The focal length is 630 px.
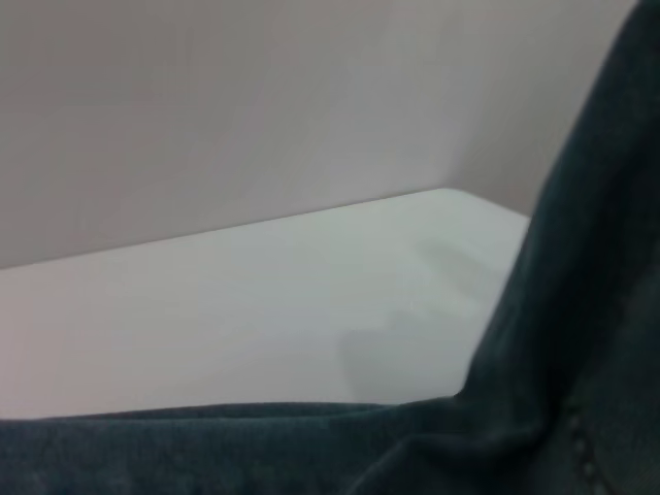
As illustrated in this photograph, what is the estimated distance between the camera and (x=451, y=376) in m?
0.313

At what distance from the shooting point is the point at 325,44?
1.408 ft

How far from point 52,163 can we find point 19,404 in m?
0.143

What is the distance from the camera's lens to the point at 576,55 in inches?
28.86

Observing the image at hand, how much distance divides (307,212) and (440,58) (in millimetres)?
176

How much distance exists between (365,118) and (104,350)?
0.301m

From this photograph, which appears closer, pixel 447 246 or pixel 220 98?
pixel 220 98

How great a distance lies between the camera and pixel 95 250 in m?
0.370

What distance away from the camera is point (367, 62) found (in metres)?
0.469

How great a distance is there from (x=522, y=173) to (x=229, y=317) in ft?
1.845

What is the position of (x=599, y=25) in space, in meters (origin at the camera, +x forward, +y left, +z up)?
(0.740, -0.322, 0.262)

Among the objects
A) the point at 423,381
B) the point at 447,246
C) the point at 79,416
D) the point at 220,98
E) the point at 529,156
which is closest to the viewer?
the point at 79,416

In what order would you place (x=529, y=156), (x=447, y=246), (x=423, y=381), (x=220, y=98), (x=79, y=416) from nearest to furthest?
(x=79, y=416)
(x=423, y=381)
(x=220, y=98)
(x=447, y=246)
(x=529, y=156)

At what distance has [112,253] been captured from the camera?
14.22 inches

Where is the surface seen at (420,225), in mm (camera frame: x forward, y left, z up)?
(518, -80, 20)

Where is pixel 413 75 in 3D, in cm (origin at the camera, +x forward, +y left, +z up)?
(51.9, -7.3, 14.3)

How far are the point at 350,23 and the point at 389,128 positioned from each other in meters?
0.115

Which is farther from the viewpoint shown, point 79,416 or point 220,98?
point 220,98

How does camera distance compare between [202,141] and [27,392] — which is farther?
[202,141]

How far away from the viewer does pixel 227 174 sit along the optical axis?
1.376ft

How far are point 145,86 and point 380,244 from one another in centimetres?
19.8

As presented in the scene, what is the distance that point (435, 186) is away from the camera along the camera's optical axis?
2.093 feet

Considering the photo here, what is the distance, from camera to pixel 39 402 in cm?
23.5
